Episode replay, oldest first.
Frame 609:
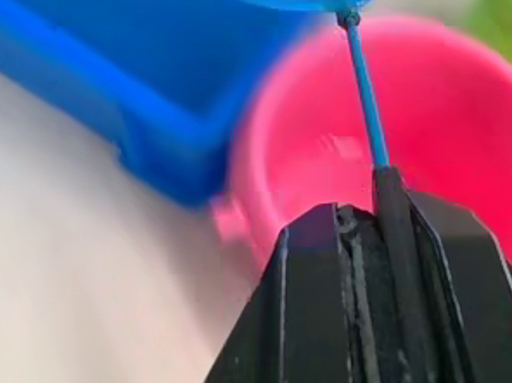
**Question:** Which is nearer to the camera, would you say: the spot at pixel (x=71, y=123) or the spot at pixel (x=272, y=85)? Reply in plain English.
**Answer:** The spot at pixel (x=272, y=85) is closest.

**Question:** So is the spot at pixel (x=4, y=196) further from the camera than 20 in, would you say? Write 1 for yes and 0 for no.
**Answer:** 0

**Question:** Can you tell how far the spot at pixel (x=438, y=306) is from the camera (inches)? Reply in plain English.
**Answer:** The depth is 3 in.

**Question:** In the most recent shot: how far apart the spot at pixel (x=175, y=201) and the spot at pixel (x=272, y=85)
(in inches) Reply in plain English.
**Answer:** Looks like 4 in.

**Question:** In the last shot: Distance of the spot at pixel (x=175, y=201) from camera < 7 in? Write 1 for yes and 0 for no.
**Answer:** 0

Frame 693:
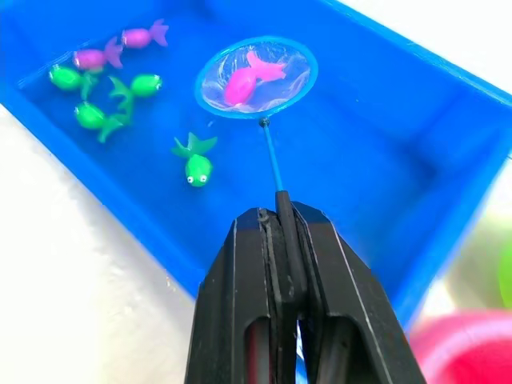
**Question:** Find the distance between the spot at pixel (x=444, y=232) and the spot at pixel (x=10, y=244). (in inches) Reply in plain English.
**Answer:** That's roughly 11 in.

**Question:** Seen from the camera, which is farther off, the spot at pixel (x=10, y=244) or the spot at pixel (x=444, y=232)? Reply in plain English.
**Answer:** That would be the spot at pixel (x=10, y=244).

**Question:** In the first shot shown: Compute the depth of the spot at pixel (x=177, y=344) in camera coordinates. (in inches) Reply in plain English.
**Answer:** It's roughly 11 in from the lens.

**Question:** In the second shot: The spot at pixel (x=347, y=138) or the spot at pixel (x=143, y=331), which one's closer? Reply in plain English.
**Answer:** The spot at pixel (x=143, y=331) is nearer.

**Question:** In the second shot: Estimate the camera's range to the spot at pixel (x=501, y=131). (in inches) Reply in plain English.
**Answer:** Roughly 7 in from the viewpoint.

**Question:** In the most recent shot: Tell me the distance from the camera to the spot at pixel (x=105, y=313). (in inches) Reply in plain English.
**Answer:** 8 in or so.

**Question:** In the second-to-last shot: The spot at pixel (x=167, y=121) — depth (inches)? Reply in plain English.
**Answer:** About 9 in from the camera.

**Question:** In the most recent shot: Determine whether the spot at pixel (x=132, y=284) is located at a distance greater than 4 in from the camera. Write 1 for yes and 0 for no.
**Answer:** 1

